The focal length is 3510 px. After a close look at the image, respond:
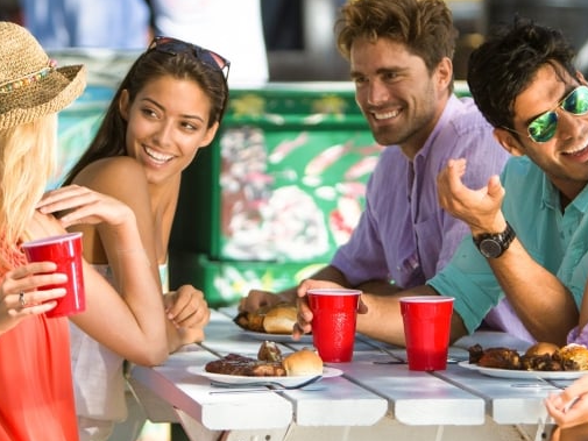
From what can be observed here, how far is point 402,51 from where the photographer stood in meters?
8.53

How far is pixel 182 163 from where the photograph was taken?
7.88 m

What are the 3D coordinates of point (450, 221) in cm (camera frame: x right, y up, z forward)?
(38, 0, 850)

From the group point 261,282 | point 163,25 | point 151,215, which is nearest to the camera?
point 151,215

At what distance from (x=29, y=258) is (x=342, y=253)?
11.7ft

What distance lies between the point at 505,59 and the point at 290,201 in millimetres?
3757

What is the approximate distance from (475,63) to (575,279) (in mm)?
536

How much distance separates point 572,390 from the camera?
5.97 m

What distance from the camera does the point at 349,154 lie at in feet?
36.6

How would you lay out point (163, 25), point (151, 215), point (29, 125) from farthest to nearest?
1. point (163, 25)
2. point (151, 215)
3. point (29, 125)

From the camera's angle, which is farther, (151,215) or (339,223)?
(339,223)

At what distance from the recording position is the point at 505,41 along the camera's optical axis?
7.43 metres

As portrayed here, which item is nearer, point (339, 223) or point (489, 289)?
point (489, 289)

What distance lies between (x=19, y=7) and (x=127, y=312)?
107 feet

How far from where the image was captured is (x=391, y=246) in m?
9.00

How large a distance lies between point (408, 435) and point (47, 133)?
0.89 meters

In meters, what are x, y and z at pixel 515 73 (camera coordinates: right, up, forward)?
(0.46, 0.31, 7.34)

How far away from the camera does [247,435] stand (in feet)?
20.9

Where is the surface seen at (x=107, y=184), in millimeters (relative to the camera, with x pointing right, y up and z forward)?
(-395, 77, 7457)

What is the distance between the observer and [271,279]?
11.0 metres

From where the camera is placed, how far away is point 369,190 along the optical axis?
9171 millimetres

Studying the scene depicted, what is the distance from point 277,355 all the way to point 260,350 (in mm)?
35

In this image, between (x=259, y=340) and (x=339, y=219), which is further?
(x=339, y=219)
